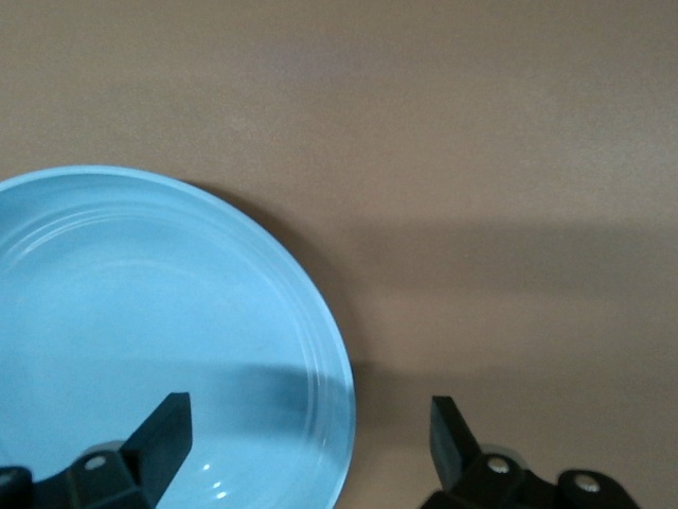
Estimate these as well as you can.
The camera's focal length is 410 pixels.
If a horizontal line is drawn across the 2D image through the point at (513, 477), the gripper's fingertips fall above it.
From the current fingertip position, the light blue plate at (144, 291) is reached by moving 3.0 inches left, 1.7 inches up and 0.9 inches forward.
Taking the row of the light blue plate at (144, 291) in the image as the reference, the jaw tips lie below it.
